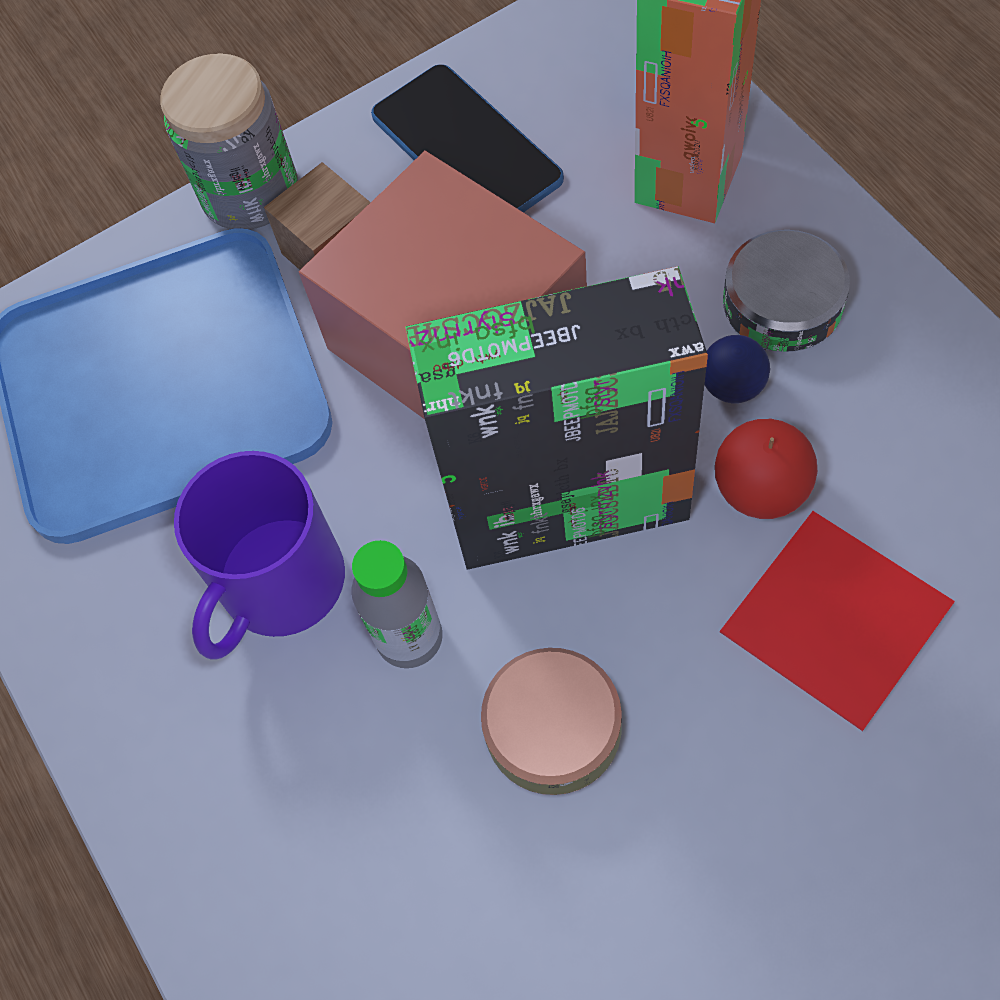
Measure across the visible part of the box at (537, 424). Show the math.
Actual size ≈ 15.1 cm
Edges: (433, 448), (703, 388)
Size in pixels = √((703 - 433)² + (448 - 388)²) = 277 px
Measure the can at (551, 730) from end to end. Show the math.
Actual size ≈ 8.7 cm
Edges: (551, 648), (551, 794)
Size in pixels = 794 - 648 = 146 px
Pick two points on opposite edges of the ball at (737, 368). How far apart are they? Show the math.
Actual size ≈ 4.5 cm
Edges: (735, 402), (740, 335)
Size in pixels = √((740 - 735)² + (402 - 335)²) = 67 px
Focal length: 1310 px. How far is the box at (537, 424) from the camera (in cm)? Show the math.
Depth = focal length · actual size / size in pixels = 1310 · 15.1 / 277 = 71.4 cm
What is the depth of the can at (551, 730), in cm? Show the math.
Depth = focal length · actual size / size in pixels = 1310 · 8.7 / 146 = 78.1 cm
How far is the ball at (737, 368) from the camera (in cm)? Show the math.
Depth = focal length · actual size / size in pixels = 1310 · 4.5 / 67 = 88.0 cm
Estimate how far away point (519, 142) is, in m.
1.01
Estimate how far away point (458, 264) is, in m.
0.86
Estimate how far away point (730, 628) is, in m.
0.83
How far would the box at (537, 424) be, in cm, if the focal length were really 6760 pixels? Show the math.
Depth = focal length · actual size / size in pixels = 6760 · 15.1 / 277 = 368.5 cm
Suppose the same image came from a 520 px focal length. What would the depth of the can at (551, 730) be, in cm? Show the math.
Depth = focal length · actual size / size in pixels = 520 · 8.7 / 146 = 31.0 cm
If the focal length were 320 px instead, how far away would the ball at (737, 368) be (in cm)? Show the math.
Depth = focal length · actual size / size in pixels = 320 · 4.5 / 67 = 21.5 cm
